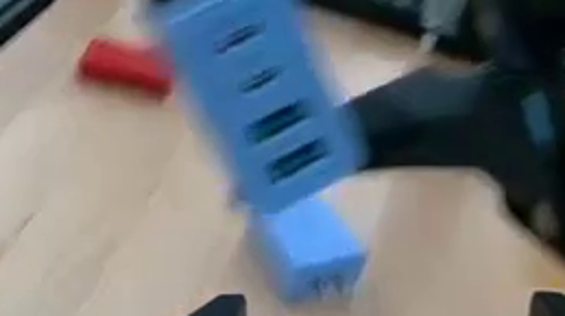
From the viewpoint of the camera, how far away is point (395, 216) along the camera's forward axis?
44.4 cm

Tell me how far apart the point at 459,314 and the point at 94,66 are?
28.7 cm

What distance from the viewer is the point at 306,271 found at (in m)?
0.36

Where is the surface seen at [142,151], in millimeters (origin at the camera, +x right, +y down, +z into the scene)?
(-85, -4, 447)

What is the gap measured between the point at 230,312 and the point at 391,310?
0.979 feet

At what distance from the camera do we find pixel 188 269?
37.8 centimetres

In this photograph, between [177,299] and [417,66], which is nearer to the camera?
[177,299]

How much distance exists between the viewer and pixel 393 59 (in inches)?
24.02

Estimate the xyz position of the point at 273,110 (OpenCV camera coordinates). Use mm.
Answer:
(-2, -11, 166)

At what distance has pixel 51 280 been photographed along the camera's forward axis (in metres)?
0.35

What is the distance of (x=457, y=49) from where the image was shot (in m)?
0.64

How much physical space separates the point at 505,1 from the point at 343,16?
0.48m

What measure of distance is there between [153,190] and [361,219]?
127 millimetres

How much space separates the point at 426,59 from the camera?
62.3 cm

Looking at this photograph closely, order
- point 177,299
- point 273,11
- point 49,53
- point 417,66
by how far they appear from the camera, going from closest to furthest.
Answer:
point 273,11 → point 177,299 → point 49,53 → point 417,66

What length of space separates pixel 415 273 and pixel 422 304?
24 millimetres

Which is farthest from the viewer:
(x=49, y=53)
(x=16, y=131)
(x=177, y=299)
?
(x=49, y=53)

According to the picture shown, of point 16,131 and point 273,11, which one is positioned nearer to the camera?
point 273,11

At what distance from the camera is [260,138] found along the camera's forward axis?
0.548 ft

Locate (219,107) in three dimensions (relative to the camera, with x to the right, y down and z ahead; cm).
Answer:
(-1.4, -1.1, 16.5)

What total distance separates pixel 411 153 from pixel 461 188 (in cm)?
31.2

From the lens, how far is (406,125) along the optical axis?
0.19m
